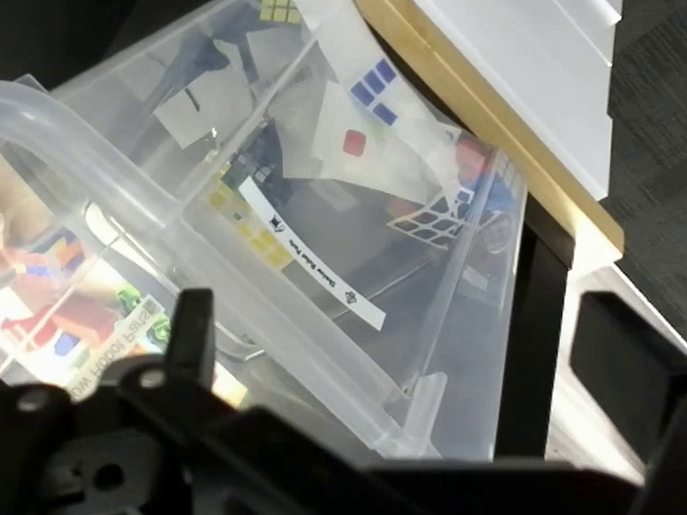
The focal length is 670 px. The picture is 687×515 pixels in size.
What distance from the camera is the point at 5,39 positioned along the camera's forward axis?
0.335 metres

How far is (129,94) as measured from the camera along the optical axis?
0.868 feet

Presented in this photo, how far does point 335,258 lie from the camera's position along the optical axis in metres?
0.329

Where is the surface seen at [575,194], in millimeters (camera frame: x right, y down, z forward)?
(179, -49, 548)

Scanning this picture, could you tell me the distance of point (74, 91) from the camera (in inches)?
9.48

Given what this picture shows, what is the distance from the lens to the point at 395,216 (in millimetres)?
396

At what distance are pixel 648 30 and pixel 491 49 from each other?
3.021ft

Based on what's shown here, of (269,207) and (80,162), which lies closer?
(80,162)

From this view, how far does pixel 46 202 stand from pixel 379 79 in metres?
0.269

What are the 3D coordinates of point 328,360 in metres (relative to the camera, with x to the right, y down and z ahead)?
(-0.006, 0.038, 0.251)

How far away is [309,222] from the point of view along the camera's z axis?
33.9 cm

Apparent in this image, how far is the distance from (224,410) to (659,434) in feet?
0.280

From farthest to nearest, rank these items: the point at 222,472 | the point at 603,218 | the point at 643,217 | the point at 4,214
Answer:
the point at 643,217 > the point at 603,218 > the point at 4,214 > the point at 222,472

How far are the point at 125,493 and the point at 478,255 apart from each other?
0.315 metres

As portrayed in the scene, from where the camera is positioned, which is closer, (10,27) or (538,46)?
(10,27)

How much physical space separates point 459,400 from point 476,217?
0.165 meters

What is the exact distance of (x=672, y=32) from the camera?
51.99 inches

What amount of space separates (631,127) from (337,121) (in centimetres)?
120.7

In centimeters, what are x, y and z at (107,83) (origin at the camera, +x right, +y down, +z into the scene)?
(-9.4, -7.0, 25.8)

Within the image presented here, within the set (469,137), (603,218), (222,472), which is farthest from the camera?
(603,218)

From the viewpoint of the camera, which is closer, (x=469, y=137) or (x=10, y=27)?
(x=10, y=27)

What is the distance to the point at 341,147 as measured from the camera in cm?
40.6

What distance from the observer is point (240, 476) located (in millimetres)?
85
